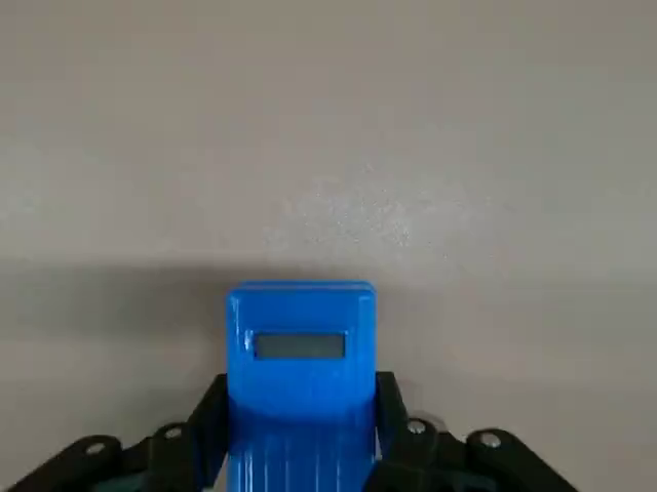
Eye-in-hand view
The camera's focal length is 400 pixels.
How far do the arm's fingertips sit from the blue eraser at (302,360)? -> about 1.2 inches
